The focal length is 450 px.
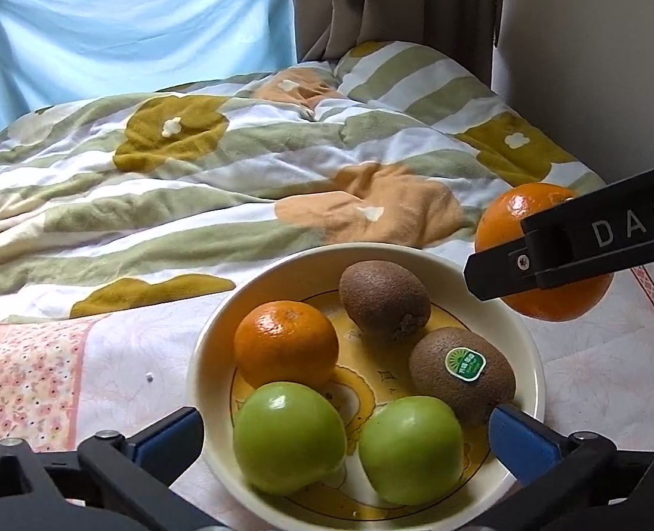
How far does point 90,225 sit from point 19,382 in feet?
1.588

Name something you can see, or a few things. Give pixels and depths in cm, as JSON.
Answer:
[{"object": "mandarin", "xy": [286, 343], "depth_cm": 23.1}, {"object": "kiwis", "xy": [383, 298], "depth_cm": 25.9}, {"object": "bowl", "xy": [523, 337], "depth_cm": 24.5}]

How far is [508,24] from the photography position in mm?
1128

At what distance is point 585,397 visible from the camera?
0.247 meters

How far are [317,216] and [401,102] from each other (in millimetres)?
486

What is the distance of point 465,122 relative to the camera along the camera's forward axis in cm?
91.0

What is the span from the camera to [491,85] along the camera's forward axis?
1.308m

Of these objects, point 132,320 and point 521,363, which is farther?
point 132,320

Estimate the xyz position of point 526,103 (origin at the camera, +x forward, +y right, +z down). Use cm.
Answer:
(116.3, 57.8, -49.1)

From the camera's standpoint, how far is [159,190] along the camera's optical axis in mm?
734

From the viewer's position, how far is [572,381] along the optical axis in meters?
0.257

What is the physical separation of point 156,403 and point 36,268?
1.829 feet

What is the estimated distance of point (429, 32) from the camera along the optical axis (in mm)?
1196

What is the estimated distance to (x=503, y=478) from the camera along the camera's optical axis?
183 millimetres

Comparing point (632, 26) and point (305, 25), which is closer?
point (632, 26)

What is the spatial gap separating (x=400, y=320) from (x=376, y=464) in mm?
92

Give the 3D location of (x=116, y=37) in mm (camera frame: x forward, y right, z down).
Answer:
(1165, -669, -739)

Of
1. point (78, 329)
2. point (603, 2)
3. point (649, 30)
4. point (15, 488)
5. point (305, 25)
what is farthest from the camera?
point (305, 25)
